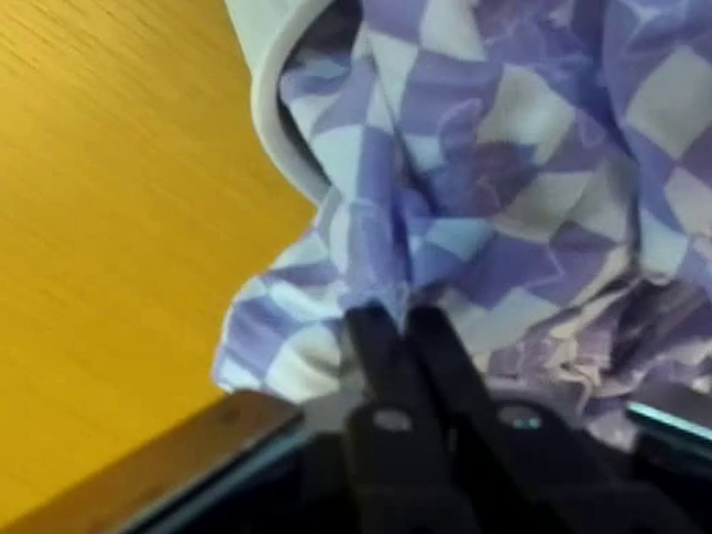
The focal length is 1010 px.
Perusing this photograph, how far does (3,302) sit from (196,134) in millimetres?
106

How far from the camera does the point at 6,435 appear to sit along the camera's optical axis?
42.9 cm

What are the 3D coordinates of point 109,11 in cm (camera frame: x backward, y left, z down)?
(-35.5, 8.8, -9.1)

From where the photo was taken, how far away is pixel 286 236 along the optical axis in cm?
41.6

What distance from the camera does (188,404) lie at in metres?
0.445

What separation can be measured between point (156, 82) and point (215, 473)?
282mm

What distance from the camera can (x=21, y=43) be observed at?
1.155 feet

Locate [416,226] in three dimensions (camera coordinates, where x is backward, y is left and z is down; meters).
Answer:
(-0.166, -0.009, -0.006)

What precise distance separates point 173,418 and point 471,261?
1.000 feet

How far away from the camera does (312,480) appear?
12.4 cm

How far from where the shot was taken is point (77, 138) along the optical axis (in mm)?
374

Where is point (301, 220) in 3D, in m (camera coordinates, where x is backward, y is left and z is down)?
(-0.414, 0.023, -0.019)

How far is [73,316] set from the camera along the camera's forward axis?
410mm

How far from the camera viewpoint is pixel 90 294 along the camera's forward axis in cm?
40.7

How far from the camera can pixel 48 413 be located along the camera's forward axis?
16.90 inches
